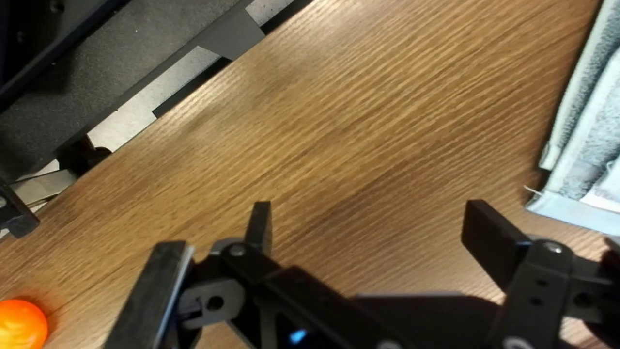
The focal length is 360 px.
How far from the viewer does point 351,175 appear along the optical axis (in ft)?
0.733

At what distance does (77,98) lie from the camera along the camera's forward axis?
0.211m

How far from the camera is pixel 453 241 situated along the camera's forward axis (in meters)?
0.233

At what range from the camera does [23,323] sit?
0.229 m

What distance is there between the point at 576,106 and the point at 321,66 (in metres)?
0.149

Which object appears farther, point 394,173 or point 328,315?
point 394,173

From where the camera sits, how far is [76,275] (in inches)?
9.34

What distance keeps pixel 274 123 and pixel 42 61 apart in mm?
132

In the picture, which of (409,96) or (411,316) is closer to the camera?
(411,316)

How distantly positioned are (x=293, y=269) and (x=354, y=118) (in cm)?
13.6

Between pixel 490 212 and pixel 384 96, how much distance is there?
0.096m

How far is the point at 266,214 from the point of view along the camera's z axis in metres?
0.142

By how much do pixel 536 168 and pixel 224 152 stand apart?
0.194 meters

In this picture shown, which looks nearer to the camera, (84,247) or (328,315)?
(328,315)

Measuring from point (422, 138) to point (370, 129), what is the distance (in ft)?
0.106

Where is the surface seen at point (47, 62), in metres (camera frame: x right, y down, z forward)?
(-0.148, -0.064, 0.201)

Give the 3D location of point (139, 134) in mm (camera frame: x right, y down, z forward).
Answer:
(-105, -26, 219)

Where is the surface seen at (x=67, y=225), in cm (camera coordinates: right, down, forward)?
(-15.7, 3.2, 23.0)

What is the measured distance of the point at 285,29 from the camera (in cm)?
20.5

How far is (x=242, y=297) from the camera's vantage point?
0.113 metres

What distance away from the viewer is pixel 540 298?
8.6 cm
